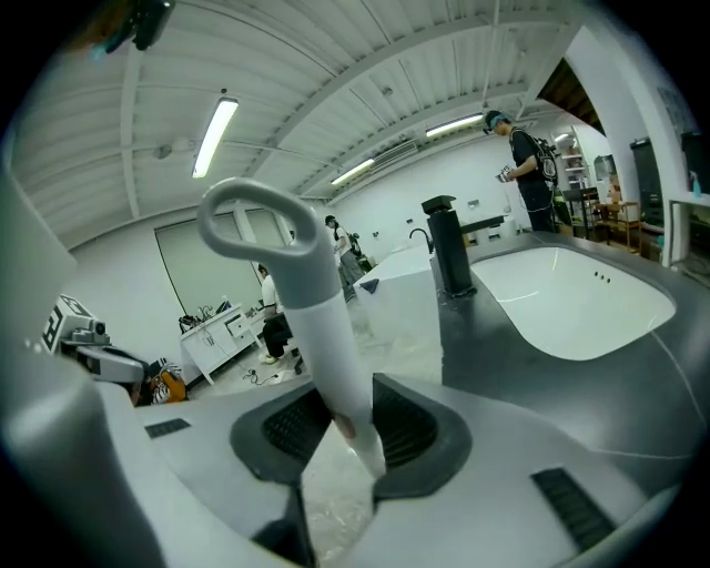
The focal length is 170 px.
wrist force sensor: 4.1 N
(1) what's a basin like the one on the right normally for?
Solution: washing hands or rinsing things
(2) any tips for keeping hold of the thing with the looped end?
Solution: keep a firm, steady grip around its smooth body so it doesn't slip or twist.
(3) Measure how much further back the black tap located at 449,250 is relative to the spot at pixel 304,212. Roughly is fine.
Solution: 0.2 metres
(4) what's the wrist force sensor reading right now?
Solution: the wrist force sensor reads 4.1 N.
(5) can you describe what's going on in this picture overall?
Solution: it's a fisheye view of a bright, white-walled workshop with a ribbed ceiling and strip lights. a gripper is holding a grey and white tool with a looped handle beside a dark countertop with a white basin. a few people are standing or sitting around the room in the background.
